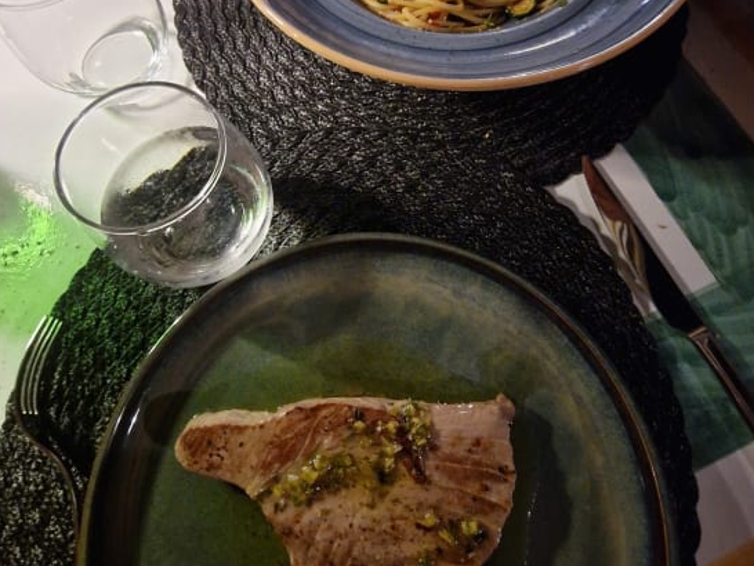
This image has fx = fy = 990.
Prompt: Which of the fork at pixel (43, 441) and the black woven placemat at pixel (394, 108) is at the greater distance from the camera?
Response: The black woven placemat.

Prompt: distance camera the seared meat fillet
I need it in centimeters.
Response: 42.9 centimeters.

